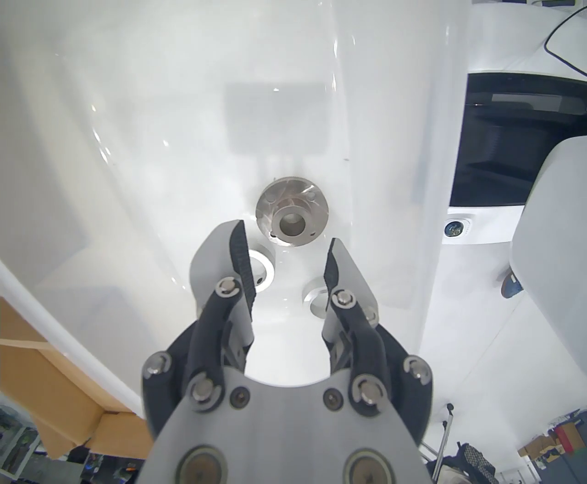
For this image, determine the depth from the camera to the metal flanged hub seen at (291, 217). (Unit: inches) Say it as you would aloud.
six inches

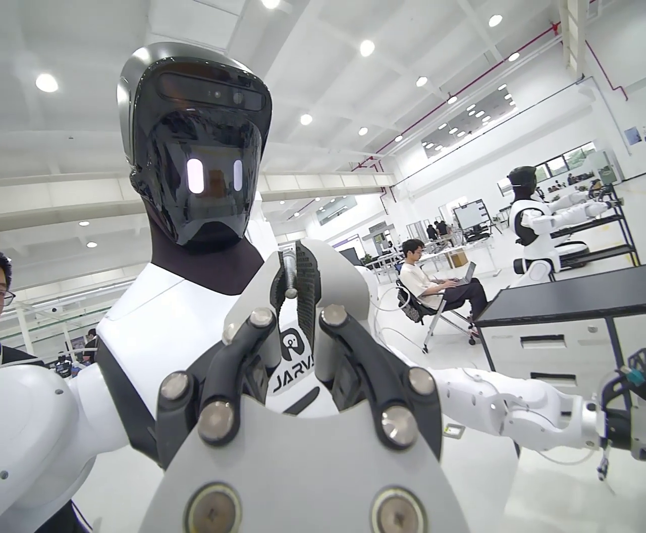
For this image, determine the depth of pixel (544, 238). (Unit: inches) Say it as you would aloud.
eighty-one inches

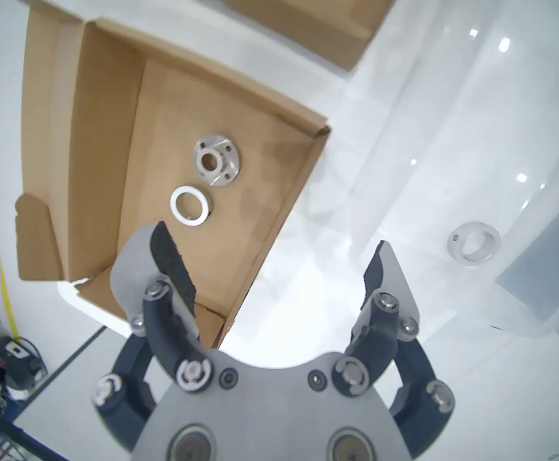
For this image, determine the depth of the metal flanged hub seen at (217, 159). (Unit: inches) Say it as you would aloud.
eight inches

